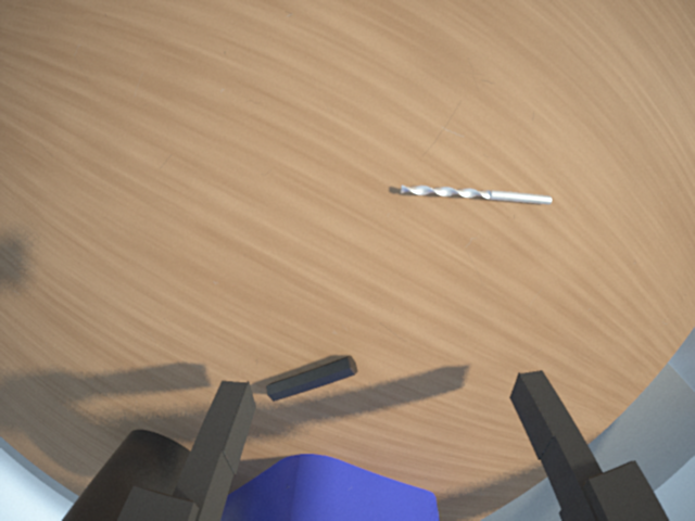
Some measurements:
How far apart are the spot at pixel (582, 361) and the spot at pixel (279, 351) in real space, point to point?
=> Approx. 14.8cm
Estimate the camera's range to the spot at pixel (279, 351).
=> Approx. 13.0cm
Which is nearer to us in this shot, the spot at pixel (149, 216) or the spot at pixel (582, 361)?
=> The spot at pixel (149, 216)
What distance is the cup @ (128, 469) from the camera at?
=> Approx. 13.0cm
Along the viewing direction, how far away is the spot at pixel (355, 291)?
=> Approx. 11.8cm
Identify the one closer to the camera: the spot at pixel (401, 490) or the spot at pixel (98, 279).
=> The spot at pixel (98, 279)
